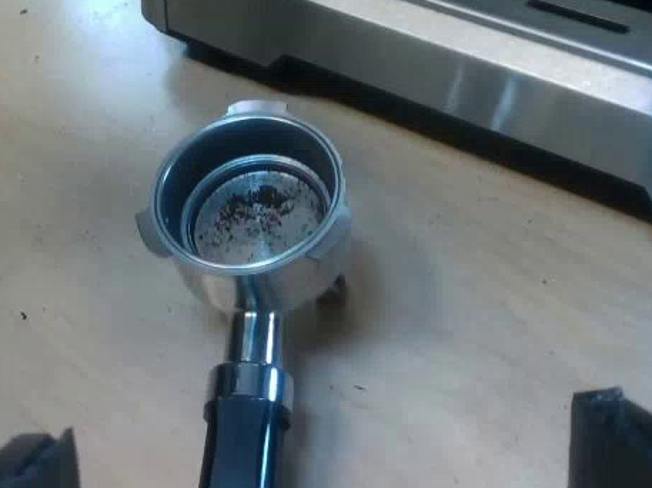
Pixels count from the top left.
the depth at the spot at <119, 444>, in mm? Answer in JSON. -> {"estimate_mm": 285}
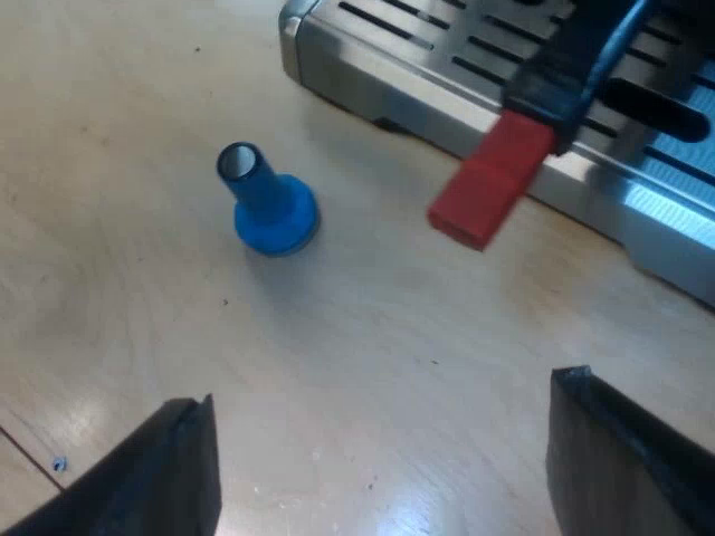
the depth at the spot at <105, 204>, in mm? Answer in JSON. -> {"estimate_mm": 450}
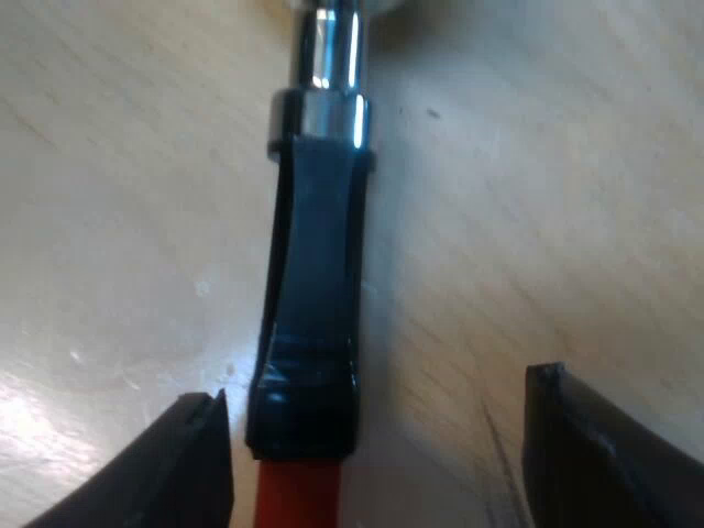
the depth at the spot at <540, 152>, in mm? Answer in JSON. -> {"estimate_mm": 191}
